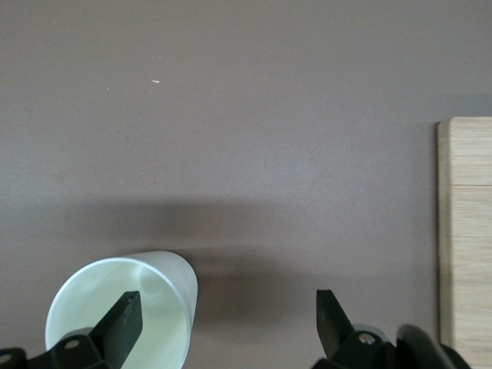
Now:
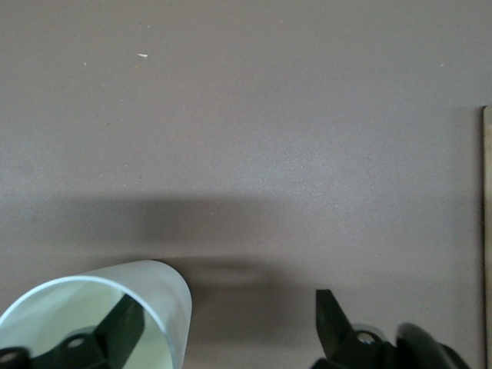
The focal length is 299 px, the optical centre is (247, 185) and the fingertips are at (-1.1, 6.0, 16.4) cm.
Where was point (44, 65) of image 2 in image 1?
[74, 90]
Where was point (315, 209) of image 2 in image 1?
[299, 208]
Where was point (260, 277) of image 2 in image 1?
[254, 264]
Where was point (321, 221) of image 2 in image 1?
[304, 217]
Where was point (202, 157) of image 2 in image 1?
[205, 166]
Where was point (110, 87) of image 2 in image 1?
[128, 108]
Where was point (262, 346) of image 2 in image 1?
[257, 324]
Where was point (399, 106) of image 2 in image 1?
[368, 122]
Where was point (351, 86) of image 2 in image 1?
[329, 106]
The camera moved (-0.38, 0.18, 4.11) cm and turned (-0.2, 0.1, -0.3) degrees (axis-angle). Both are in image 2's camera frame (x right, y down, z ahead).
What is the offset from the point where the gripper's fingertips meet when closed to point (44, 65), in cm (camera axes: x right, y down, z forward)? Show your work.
Same point in image 1: (74, 90)
Lens distortion: small
Corrected for the turn = (74, 90) rotated by (0.2, -0.1, 0.3) degrees = (74, 88)
Parallax in x = 74 - 44 = 30 px
Pixels from centre = 74 - 247 = -173 px
Depth = (focal length * move right - pixels from centre * move ahead) / parallax = (299 * (-0.38) - (-173) * 4.11) / 30 = (-113.62 - (-711.03)) / 30 = 597.41 / 30 = 19.9 cm
Right of the camera ≈ -13.8 cm
Down from the camera ≈ -8.1 cm
Offset = (right, down, depth) - fingertips = (-13.8, -8.1, 19.9) - (-1.1, 6.0, 16.4) = (-12.7, -14.1, 3.5) cm
Between the fingers? no
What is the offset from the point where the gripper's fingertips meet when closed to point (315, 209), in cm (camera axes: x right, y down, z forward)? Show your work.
Same point in image 1: (299, 208)
Lens distortion: small
Corrected for the turn = (299, 208) rotated by (0.2, -0.1, 0.3) degrees = (298, 207)
Parallax in x = 298 - 315 = -17 px
Pixels from centre = 298 - 247 = 51 px
Depth = (focal length * move right - pixels from centre * move ahead) / parallax = (299 * (-0.38) - 51 * 4.11) / (-17) = (-113.62 - 209.61) / (-17) = -323.23 / (-17) = 19.0 cm
Right of the camera = (x - centre x) * depth / focal length = (315 - 247) * 19.0 / 299 = 4.3 cm
Down from the camera = (y - centre y) * depth / focal length = (209 - 185) * 19.0 / 299 = 1.5 cm
Offset = (right, down, depth) - fingertips = (4.3, 1.5, 19.0) - (-1.1, 6.0, 16.4) = (5.4, -4.5, 2.6) cm
Between the fingers? no
